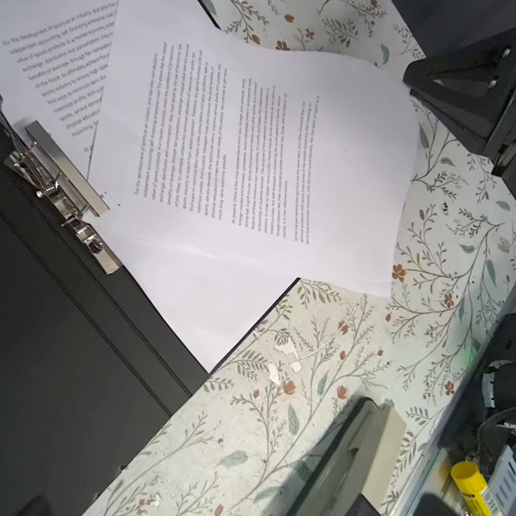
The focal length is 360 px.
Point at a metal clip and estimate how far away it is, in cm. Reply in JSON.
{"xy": [36, 158], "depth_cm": 25.2}
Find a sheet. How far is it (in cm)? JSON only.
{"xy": [255, 150], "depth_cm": 33.7}
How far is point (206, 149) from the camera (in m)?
0.32
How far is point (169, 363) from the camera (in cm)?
27.4
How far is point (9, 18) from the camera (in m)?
0.26
